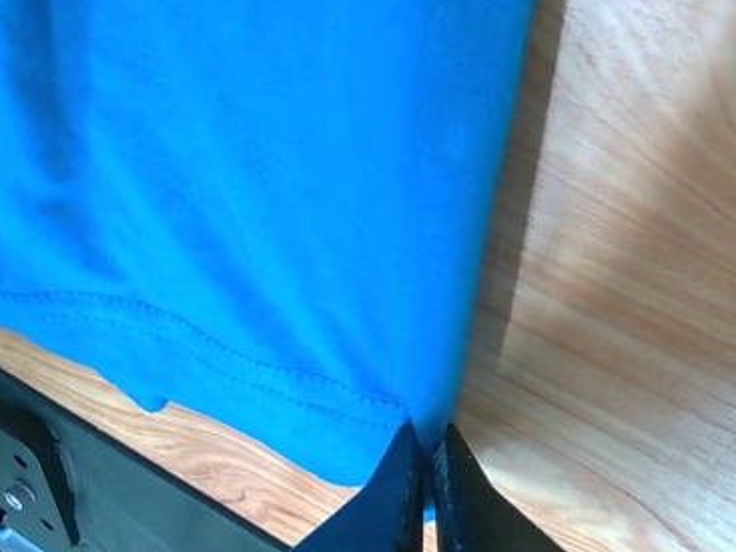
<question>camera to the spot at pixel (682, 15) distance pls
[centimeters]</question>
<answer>8.4 centimeters</answer>
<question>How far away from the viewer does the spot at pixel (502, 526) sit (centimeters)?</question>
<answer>9.0 centimeters</answer>
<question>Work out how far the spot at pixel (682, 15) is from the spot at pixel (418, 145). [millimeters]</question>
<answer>38 millimeters</answer>
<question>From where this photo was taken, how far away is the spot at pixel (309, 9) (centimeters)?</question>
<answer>10.9 centimeters</answer>
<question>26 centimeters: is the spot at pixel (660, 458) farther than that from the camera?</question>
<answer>no</answer>
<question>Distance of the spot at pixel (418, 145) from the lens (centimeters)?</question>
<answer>10.8 centimeters</answer>
